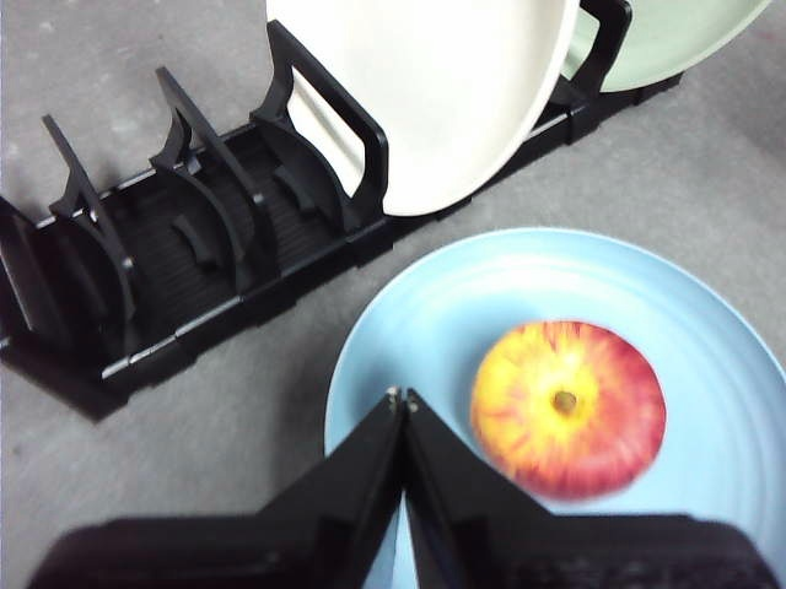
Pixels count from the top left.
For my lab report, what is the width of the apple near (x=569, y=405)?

Best guess: 7.6 centimeters.

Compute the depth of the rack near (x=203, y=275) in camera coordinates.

28.9 centimeters.

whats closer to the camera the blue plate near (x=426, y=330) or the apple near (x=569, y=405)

It's the apple.

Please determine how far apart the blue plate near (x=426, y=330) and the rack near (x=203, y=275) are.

Straight line: 11.9 centimeters.

